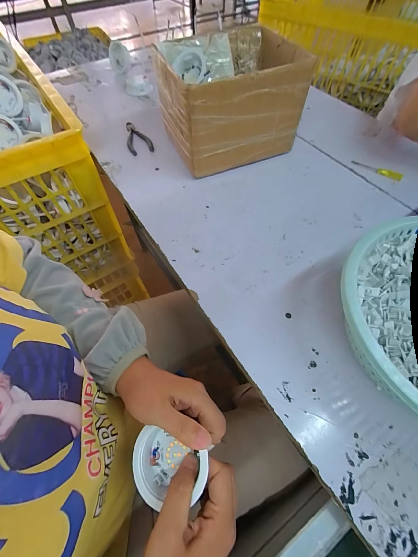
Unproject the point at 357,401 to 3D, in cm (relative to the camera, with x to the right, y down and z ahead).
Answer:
(16.8, 14.0, 28.0)

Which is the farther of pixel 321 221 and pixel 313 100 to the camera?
pixel 313 100

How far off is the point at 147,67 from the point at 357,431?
1.050 metres

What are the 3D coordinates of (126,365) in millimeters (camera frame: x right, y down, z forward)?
(-86, 90, 256)

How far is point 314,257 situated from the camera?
1.265ft

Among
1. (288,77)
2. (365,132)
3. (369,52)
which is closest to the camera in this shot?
(288,77)

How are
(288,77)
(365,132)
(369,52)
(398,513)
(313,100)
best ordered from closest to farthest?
(398,513) → (288,77) → (365,132) → (313,100) → (369,52)

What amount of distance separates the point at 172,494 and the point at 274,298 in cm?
24.3

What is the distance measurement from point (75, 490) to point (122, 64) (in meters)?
1.020

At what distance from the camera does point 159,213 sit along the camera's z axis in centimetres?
44.3

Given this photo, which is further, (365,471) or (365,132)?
(365,132)

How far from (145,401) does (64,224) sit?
1.873 ft

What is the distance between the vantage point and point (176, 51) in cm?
46.1

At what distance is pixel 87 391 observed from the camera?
0.742ft

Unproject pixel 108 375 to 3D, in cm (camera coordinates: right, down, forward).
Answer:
(-10.3, 10.0, 25.3)

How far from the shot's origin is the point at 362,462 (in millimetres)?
252

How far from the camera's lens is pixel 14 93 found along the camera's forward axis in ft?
1.826

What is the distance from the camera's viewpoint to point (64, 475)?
0.558 ft

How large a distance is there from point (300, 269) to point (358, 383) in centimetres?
16.6

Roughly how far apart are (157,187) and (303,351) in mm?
389

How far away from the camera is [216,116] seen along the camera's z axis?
0.395 m

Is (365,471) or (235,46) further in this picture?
(235,46)

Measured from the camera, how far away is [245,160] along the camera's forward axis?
488 mm
